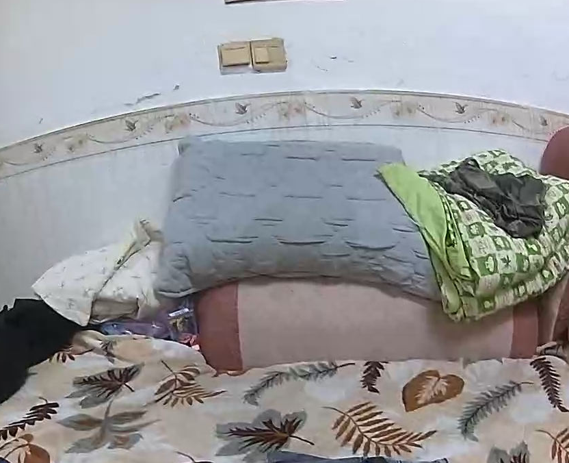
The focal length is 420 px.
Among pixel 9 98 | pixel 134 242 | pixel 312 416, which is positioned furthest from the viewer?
pixel 9 98

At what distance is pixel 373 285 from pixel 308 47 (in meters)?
0.653

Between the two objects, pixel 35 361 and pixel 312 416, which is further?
pixel 35 361

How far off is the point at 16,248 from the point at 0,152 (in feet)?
1.067

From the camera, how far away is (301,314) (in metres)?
0.866

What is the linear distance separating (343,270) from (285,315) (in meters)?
0.154

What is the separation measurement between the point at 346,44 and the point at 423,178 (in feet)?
1.419

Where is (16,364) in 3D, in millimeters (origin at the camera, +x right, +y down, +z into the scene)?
(-560, 261, 718)

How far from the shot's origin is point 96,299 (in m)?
0.852

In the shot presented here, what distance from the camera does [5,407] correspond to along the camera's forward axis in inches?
24.90

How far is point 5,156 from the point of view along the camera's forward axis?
110.0 cm

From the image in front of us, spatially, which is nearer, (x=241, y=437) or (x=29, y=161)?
(x=241, y=437)

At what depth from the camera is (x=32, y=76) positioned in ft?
3.506

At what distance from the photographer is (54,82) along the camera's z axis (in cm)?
107.5

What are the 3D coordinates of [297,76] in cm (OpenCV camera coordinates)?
(5.4, -42.2, 108.9)

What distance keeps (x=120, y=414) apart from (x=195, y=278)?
0.336 m

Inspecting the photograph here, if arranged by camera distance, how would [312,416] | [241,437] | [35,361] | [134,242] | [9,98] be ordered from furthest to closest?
[9,98] > [134,242] > [35,361] > [312,416] > [241,437]

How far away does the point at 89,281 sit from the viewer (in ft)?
2.842

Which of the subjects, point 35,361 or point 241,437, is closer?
point 241,437

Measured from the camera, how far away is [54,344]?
824 mm

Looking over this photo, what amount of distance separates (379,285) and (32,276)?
3.400ft

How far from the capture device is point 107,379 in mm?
733

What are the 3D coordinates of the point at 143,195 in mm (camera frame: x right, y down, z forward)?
(-385, -110, 1127)
